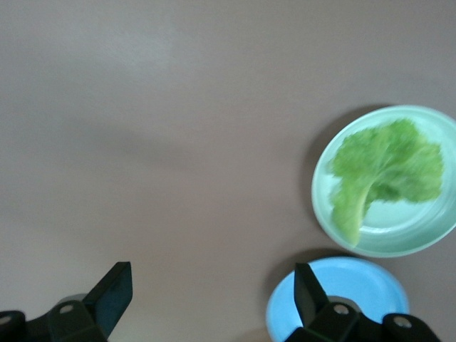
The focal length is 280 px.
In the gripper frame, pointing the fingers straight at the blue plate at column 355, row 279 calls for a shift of 195mm right and 115mm down.
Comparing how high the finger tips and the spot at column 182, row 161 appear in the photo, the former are lower.
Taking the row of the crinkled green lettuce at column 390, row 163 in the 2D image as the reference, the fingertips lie below it.
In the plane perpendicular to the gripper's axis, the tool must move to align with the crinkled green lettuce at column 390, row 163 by 214mm right and 59mm up.
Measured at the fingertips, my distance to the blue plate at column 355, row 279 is 325mm.
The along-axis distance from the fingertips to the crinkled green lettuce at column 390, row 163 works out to 192mm.
